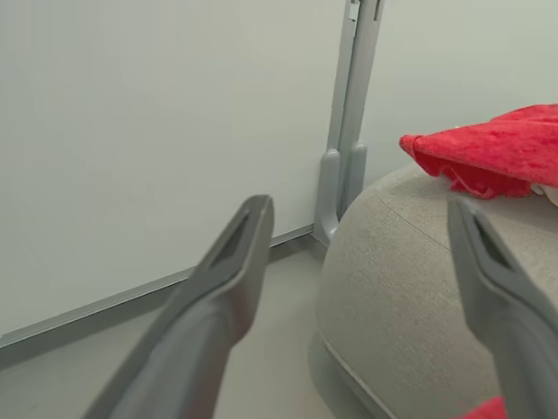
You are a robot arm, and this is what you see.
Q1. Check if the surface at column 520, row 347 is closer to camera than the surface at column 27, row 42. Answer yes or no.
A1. Yes.

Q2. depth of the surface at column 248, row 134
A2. Relative to the camera, the surface at column 248, row 134 sits at a depth of 67 cm.

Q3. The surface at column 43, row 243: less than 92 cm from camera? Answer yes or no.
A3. Yes.

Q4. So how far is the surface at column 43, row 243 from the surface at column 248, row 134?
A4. The segment joining the surface at column 43, row 243 and the surface at column 248, row 134 has a length of 30 cm.

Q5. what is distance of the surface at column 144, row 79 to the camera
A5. Relative to the camera, the surface at column 144, row 79 sits at a depth of 55 cm.

